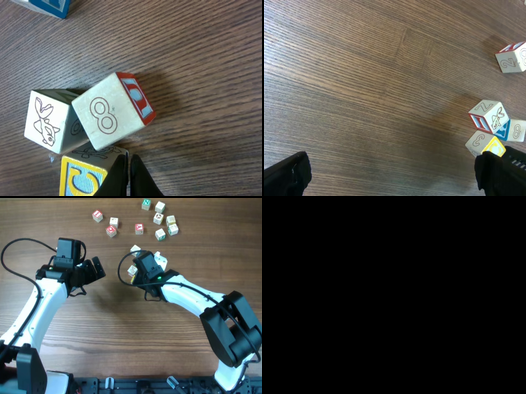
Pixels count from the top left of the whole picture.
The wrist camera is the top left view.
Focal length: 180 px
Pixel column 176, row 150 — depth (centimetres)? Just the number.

11

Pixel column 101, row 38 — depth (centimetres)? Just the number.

12

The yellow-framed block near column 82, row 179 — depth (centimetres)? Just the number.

9

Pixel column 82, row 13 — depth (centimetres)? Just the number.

12

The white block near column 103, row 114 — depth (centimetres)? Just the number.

9

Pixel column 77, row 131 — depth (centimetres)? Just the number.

11

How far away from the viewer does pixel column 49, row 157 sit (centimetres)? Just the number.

14

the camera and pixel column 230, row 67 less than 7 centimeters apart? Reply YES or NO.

NO

